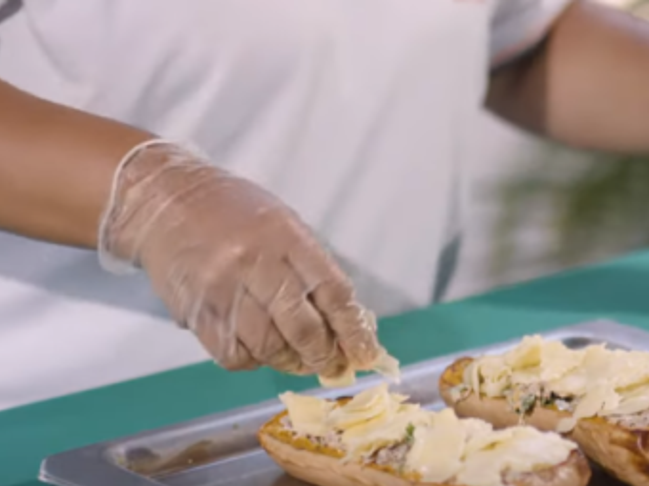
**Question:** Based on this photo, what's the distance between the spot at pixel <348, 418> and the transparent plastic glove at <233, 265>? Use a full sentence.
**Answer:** The Euclidean distance from the spot at pixel <348, 418> to the transparent plastic glove at <233, 265> measures 10 centimetres.

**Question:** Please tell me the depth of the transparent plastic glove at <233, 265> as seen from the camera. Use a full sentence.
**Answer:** Relative to the camera, the transparent plastic glove at <233, 265> sits at a depth of 116 centimetres.

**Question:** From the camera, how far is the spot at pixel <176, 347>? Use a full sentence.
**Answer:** The camera sees the spot at pixel <176, 347> at a depth of 158 centimetres.

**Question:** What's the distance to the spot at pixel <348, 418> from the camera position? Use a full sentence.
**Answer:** Measured from the camera, the spot at pixel <348, 418> is 118 centimetres away.

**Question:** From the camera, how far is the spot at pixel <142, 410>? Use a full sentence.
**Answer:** In this image, the depth of the spot at pixel <142, 410> is roughly 134 centimetres.

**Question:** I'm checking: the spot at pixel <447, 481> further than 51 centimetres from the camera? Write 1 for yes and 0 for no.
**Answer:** 1

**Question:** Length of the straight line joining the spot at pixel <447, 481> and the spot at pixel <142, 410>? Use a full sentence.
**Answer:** A straight line from the spot at pixel <447, 481> to the spot at pixel <142, 410> would be 32 centimetres long.

